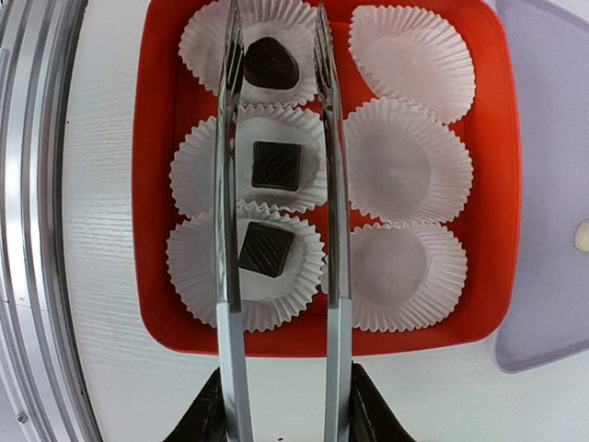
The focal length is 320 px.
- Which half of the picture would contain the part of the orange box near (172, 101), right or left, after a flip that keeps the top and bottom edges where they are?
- right
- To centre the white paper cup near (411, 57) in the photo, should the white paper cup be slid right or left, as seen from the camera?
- left
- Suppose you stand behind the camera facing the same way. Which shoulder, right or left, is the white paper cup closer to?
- right
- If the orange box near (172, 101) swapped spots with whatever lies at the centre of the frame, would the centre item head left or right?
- left
